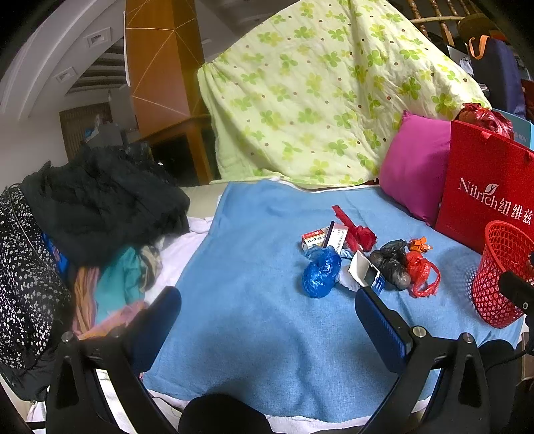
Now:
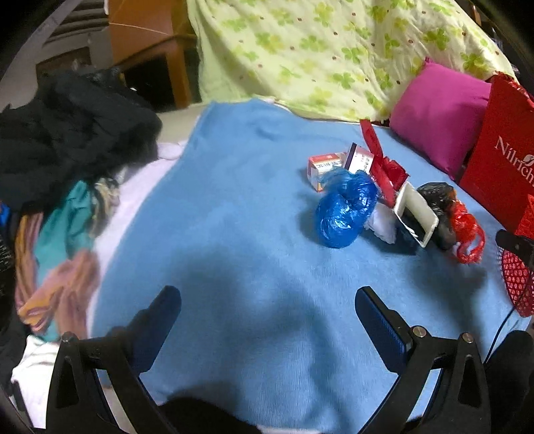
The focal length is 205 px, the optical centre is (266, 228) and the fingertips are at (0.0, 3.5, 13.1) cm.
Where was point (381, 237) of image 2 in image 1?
[348, 288]
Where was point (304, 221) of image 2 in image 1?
[297, 282]
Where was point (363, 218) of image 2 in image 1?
[330, 278]
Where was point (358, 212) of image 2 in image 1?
[326, 275]
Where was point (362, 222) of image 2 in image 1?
[333, 280]
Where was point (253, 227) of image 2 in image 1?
[264, 288]
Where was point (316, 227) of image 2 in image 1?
[302, 286]
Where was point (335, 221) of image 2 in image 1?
[313, 281]
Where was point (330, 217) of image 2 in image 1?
[309, 279]
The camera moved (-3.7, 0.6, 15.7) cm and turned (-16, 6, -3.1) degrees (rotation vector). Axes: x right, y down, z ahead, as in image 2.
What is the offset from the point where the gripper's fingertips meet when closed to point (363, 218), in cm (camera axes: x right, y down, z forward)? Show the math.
Match in image 1: (330, 278)
Lens distortion: small
Corrected for the turn = (330, 278) rotated by (16, -6, 3.1) degrees = (304, 222)
Disparity in x = 304 - 363 = -59 px
Pixels from centre = 304 - 266 = 38 px
Depth = (focal length * move right - pixels from centre * move ahead) / disparity = (205 * (-3.7) - 38 * 15.7) / (-59) = (-758.5 - 596.6) / (-59) = -1355.1 / (-59) = 23.0 cm
Right of the camera ~ 11.8 cm
Down from the camera ~ -1.3 cm
Offset = (right, down, depth) - fingertips = (11.8, -1.3, 23.0) - (0.0, 3.5, 13.1) = (11.8, -4.8, 9.9) cm
Between the fingers? no
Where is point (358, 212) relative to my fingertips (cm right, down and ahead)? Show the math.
Match in image 1: (326, 275)
Lens distortion: small
Corrected for the turn = (326, 275) rotated by (16, -6, 3.1) degrees = (301, 219)
Disparity in x = 301 - 358 = -57 px
Pixels from centre = 301 - 266 = 35 px
Depth = (focal length * move right - pixels from centre * move ahead) / disparity = (205 * (-3.7) - 35 * 15.7) / (-57) = (-758.5 - 549.5) / (-57) = -1308 / (-57) = 22.9 cm
Right of the camera ~ 11.2 cm
Down from the camera ~ -2.0 cm
Offset = (right, down, depth) - fingertips = (11.2, -2.0, 22.9) - (0.0, 3.5, 13.1) = (11.2, -5.5, 9.8) cm
Between the fingers? no
